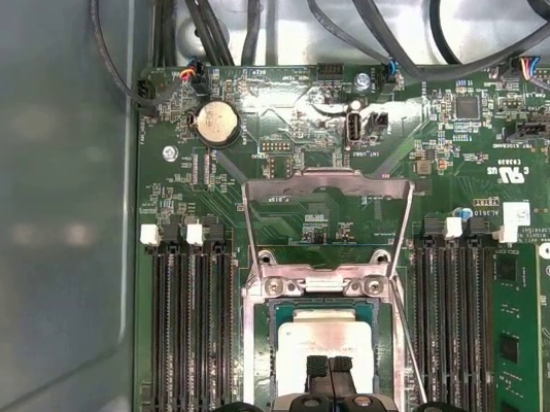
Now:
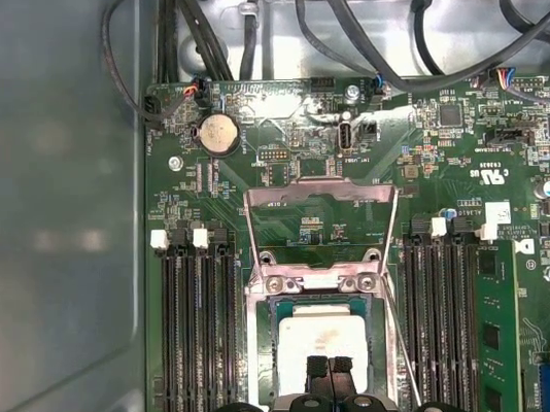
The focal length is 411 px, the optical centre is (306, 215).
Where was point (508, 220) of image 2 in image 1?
[527, 222]
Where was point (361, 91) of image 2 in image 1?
[371, 79]
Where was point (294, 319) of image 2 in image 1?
[294, 324]
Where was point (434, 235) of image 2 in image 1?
[448, 236]
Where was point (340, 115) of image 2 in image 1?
[348, 105]
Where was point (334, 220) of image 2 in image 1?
[339, 218]
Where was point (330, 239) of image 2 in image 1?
[335, 238]
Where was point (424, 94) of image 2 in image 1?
[440, 84]
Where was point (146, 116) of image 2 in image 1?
[139, 102]
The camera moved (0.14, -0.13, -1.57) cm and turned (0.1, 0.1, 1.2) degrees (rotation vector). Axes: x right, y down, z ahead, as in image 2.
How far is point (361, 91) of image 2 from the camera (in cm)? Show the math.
Match in image 1: (371, 79)
Lens distortion: small
With the camera's turn undone = (371, 79) rotated by (-0.1, -0.1, -1.2) degrees = (367, 79)
Disparity in y = 79 − 91 = -12 px
Pixels from centre = 79 − 215 = -136 px
Depth = (focal length × move down − pixels from centre × move ahead) ÷ disparity = (411 × (-0.13) − (-136) × (-1.57)) ÷ (-12) = (-53.43 − 213.52) ÷ (-12) = -266.95 ÷ (-12) = 22.2 cm
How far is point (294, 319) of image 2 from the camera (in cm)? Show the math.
Match in image 1: (294, 324)
Lens distortion: small
With the camera's turn undone = (294, 324) rotated by (-0.1, -0.1, -1.2) degrees = (296, 325)
Disparity in y = 325 − 319 = 6 px, too small to triangulate
Estimated depth ≈ 20.1 cm
